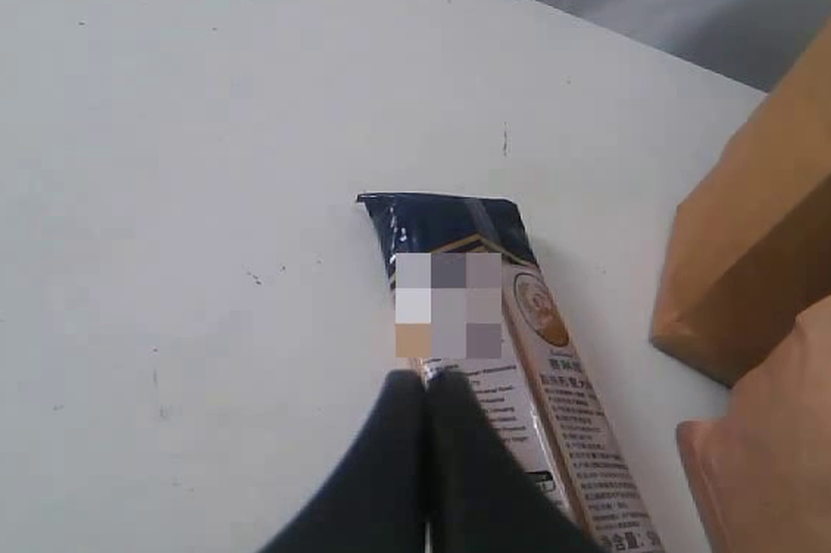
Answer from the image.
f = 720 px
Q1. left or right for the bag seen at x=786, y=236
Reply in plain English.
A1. I'd say right.

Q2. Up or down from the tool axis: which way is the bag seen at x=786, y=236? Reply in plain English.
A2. It's down in the gripper's frame.

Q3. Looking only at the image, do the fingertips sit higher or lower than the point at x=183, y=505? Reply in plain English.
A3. The fingertips are higher in the image.

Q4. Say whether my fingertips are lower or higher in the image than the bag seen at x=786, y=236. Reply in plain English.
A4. The fingertips are lower in the image.

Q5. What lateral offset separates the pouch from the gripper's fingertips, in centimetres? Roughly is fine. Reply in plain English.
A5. 15 cm to the right, approximately.

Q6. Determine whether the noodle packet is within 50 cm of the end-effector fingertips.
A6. yes

